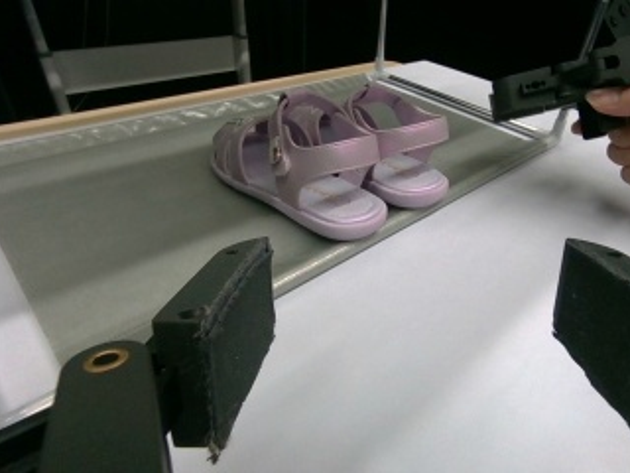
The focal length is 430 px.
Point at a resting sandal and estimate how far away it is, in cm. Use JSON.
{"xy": [278, 166], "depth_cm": 26.1}
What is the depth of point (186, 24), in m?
1.904
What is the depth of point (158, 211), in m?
0.290
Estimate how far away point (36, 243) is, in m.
0.255
